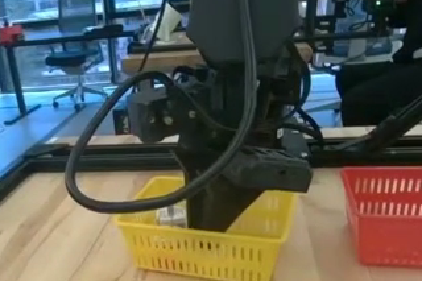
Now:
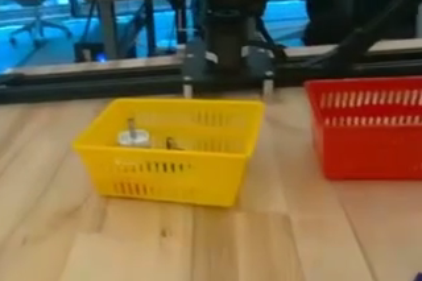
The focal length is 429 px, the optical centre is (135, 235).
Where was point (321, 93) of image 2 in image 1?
[355, 178]
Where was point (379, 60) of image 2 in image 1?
[415, 144]
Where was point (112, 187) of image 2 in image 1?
[150, 262]
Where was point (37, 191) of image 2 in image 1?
[77, 261]
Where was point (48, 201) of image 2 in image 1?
[87, 271]
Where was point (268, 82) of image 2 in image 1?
[302, 162]
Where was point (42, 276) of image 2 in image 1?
out of view
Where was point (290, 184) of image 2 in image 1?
[325, 267]
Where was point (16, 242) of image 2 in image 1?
out of view
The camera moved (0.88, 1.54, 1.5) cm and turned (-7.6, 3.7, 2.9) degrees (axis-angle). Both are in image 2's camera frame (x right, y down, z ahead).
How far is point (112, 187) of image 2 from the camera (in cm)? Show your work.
Same point in image 1: (150, 262)
Lens distortion: small
Without the rotation = (150, 262) rotated by (7.6, -3.7, -2.9) degrees = (122, 205)
Disparity in y = 205 - 187 = 18 px
Pixels from centre = 205 - 235 = -30 px
Depth = (focal length · move down - pixels from centre · move ahead) / disparity = (429 · 1.54 - (-30) · 1.5) / 18 = (660.66 - (-45)) / 18 = 705.66 / 18 = 39.2 cm
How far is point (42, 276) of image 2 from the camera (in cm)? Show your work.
Same point in image 1: out of view, so can't triangulate
Depth ≈ 32.6 cm
